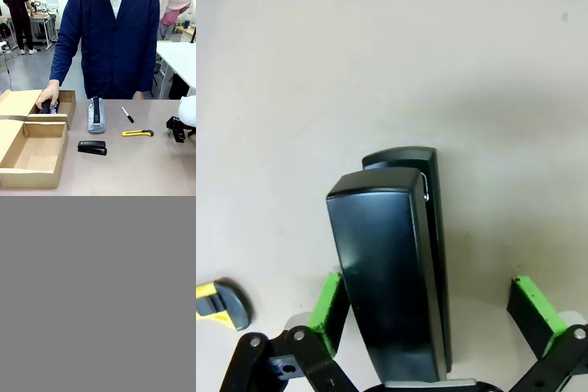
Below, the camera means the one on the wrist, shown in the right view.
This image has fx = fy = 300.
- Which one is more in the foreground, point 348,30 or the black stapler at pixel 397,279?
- The black stapler at pixel 397,279.
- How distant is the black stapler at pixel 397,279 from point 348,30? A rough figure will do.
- 12cm.
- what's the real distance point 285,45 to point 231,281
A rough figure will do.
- 15cm.
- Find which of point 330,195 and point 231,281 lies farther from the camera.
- Point 231,281.
